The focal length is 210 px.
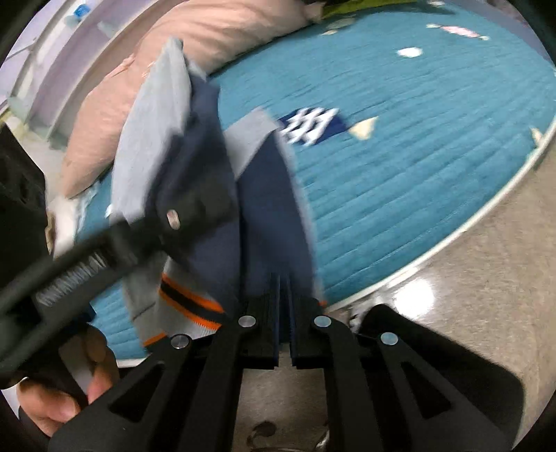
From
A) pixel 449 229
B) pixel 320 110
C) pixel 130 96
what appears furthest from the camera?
pixel 130 96

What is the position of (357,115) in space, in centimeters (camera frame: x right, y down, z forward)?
(8.9, -12.5, 20.5)

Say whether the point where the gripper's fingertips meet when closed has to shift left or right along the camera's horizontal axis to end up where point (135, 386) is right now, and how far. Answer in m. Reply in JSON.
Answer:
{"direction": "left", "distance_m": 0.046}

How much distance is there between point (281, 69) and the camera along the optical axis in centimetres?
32.5

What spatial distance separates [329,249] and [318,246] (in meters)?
0.010

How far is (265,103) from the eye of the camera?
0.288 meters

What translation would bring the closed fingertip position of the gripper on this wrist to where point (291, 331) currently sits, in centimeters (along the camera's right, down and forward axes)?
(0.4, 0.4, -5.3)

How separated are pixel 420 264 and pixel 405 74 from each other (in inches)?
10.14

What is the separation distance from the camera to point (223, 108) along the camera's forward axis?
1.120 feet

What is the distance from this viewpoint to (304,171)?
0.204 metres

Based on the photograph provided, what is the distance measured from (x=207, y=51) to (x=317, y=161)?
0.478m

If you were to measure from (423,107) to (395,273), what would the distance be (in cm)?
18.6

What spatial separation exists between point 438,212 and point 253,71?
17.21 inches

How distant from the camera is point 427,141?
0.159 m

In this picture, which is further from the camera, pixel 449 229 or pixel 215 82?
pixel 215 82

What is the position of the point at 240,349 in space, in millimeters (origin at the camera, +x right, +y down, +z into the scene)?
(-13, 43, 66)

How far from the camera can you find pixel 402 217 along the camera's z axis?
0.154 metres

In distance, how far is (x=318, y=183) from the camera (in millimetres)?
192

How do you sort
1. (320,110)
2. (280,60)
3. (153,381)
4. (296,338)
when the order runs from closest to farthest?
(153,381) → (296,338) → (320,110) → (280,60)

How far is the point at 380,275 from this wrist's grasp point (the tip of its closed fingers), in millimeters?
80

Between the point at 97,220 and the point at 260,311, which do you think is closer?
the point at 260,311

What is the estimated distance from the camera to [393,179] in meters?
0.165

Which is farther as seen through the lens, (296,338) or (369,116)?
(369,116)

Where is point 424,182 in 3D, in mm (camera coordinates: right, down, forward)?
(130, -40, 155)

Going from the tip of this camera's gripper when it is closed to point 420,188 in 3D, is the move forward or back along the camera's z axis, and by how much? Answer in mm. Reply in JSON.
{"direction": "forward", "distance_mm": 25}

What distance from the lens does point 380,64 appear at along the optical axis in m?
0.227

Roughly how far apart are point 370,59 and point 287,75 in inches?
5.73
